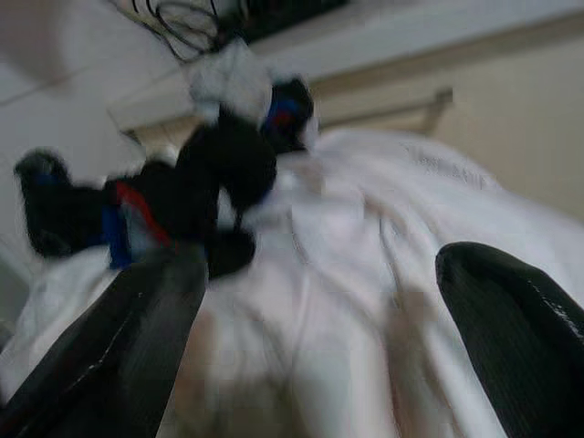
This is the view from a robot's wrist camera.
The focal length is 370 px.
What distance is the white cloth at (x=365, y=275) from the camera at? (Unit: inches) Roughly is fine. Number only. 6
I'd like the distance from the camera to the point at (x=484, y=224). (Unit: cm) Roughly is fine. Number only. 16
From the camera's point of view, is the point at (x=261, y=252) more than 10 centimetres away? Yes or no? Yes.
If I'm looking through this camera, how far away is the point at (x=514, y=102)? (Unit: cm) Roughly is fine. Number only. 38
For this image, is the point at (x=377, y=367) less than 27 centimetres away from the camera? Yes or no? Yes.
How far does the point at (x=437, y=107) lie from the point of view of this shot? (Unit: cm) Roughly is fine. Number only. 41
